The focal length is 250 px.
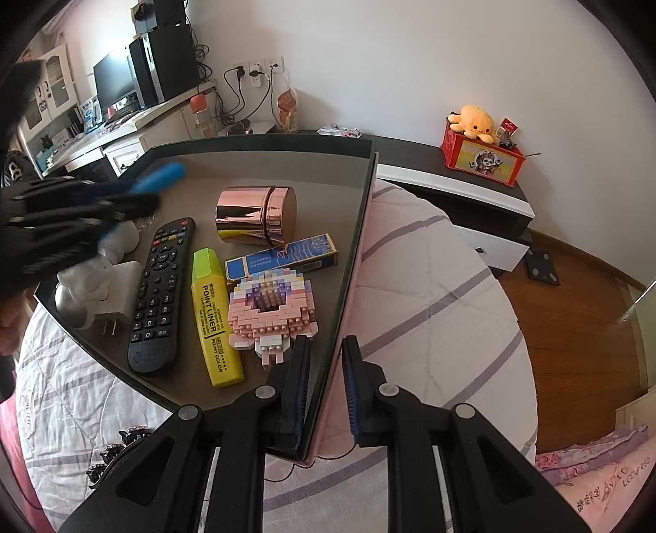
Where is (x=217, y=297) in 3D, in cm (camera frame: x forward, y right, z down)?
(15.5, -6.9, 1.1)

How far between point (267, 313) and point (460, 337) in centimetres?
12.4

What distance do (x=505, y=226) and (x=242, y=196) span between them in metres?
1.03

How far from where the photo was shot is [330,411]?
0.13 meters

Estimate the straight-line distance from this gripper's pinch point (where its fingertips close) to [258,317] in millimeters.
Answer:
40

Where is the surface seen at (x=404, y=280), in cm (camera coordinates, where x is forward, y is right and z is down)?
(17.6, 5.9, 0.0)

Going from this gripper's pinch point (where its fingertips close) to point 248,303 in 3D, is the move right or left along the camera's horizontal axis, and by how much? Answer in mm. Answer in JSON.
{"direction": "left", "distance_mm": 44}

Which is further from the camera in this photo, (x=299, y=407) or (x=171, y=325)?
(x=171, y=325)

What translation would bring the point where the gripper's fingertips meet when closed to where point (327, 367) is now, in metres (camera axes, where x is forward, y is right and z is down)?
(-0.035, 0.000, -0.003)

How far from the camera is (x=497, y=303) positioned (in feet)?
0.53

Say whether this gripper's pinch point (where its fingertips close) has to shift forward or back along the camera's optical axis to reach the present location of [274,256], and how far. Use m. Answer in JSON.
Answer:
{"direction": "forward", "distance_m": 0.043}

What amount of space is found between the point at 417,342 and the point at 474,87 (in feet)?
3.75

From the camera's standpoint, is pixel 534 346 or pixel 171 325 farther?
pixel 534 346

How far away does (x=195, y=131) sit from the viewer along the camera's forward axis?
863mm

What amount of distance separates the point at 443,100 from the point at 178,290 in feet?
3.80

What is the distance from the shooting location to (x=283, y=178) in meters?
0.25

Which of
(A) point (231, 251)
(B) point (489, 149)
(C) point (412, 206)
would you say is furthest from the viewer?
(B) point (489, 149)

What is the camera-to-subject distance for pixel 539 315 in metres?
0.88

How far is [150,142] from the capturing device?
683 mm

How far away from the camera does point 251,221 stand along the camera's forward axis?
0.17 meters

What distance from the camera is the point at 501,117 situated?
72.6 cm

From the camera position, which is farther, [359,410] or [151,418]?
[151,418]

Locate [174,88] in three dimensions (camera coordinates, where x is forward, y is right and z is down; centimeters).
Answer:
(69.8, -63.5, -82.0)

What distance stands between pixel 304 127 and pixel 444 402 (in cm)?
124.1

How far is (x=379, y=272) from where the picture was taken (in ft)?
0.59

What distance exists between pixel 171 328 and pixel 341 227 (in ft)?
0.50

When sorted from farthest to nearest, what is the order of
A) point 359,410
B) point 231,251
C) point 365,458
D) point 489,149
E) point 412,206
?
1. point 489,149
2. point 412,206
3. point 231,251
4. point 365,458
5. point 359,410
